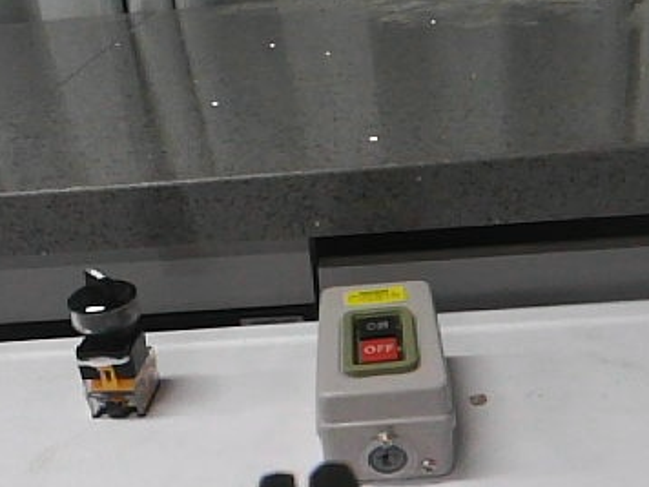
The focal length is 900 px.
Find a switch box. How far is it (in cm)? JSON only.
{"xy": [383, 382], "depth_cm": 37.7}
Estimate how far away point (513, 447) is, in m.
0.41
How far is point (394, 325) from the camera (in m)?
0.41
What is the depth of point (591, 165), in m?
0.47
